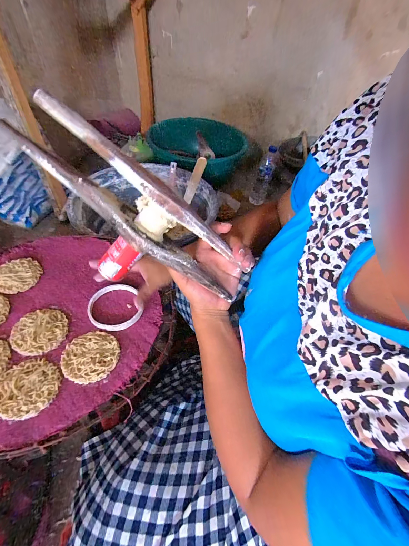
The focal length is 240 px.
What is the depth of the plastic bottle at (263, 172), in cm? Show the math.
Edge pixels: (274, 146), (254, 205)
Actual size ≈ 24.9 cm
Size in the image = √((274 - 254)² + (205 - 146)²) = 62 px
Distance from the camera = focal length × actual size / size in the image = 240 × 24.9 / 62 = 96.4 cm
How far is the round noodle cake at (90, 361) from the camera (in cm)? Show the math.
Edge pixels: (60, 357), (119, 357)
Actual size ≈ 8.7 cm
Size in the image = 119 - 60 = 59 px
Distance from the camera = focal length × actual size / size in the image = 240 × 8.7 / 59 = 35.4 cm
